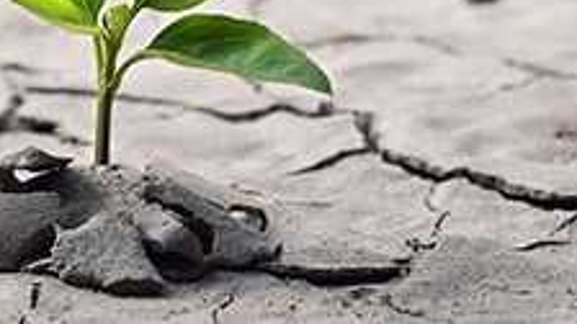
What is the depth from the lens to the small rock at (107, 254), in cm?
46.9
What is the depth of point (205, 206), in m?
0.491
